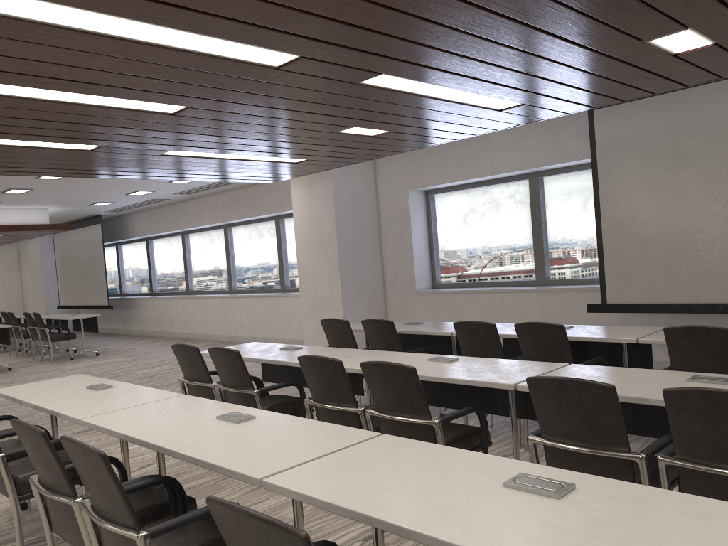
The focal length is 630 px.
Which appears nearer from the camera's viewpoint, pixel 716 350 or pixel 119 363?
pixel 716 350

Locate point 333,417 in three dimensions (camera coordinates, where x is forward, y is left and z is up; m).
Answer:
(3.61, 0.18, -0.83)

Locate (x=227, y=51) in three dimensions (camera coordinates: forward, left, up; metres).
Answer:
(2.95, 0.64, 1.04)

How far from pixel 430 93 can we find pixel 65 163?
3.29 meters

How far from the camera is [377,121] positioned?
470cm

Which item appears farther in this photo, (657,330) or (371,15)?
(657,330)

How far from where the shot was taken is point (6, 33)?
250 cm

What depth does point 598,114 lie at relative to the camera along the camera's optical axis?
20.3ft

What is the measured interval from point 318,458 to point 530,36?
7.22 ft

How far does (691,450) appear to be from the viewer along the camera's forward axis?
2.24 meters

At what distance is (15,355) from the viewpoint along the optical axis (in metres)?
13.0

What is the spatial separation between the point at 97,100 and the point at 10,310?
2019 centimetres

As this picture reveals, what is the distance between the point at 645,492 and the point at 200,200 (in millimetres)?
11987

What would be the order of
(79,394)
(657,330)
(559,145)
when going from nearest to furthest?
(79,394), (657,330), (559,145)

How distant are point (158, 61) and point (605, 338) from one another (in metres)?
3.27

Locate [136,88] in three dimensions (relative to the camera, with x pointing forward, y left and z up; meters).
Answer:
(3.38, 1.22, 0.99)

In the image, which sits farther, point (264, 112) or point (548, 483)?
point (264, 112)

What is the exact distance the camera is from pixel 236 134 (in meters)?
4.78

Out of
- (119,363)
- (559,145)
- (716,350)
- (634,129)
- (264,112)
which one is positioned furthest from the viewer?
(119,363)

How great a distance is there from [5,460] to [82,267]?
45.1 feet

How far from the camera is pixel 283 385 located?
4.29 meters

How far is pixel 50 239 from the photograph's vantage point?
17.3 metres

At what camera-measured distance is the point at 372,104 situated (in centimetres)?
416
